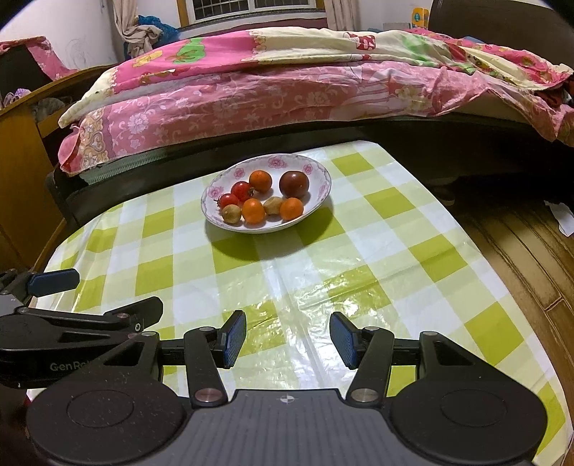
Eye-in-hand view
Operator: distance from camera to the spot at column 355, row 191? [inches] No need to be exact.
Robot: around 15 in
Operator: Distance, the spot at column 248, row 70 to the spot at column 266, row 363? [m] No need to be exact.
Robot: around 0.47 m
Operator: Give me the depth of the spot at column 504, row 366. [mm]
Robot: around 174 mm
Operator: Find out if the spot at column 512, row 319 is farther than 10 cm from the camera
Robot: yep
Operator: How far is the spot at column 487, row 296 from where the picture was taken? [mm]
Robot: around 228 mm
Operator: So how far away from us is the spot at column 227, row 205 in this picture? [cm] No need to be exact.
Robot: around 35 cm
